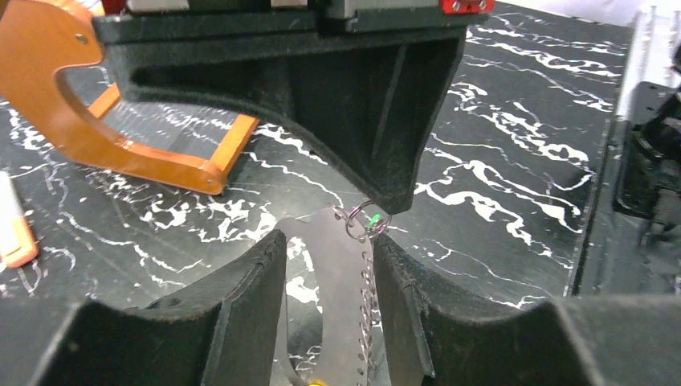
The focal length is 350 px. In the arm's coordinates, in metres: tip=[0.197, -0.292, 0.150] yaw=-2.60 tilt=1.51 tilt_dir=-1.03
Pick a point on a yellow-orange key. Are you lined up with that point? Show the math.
Yellow-orange key: pixel (18, 243)
Where the gripper would land if lowered straight down: (328, 237)
Error right in the image ≈ -0.266 m
Error up in the image ≈ 0.067 m
Image right, in the arm's axes = (cos(yaw), sin(yaw)) = (cos(-2.60), sin(-2.60)) = (-0.857, -0.516)
Image up, in the arm's axes = (-sin(yaw), cos(yaw)) = (0.516, -0.857)
Move = error right * image right + error up * image up = -0.266 * (-0.857, -0.516) + 0.067 * (0.516, -0.857) = (0.263, 0.080) m
Target = tip + move = (0.197, -0.292) + (0.263, 0.080) = (0.460, -0.212) m
Distance to move = sqrt(0.263^2 + 0.080^2) = 0.275 m
Lined up (within 0.02 m)? 0.275 >= 0.02, so no
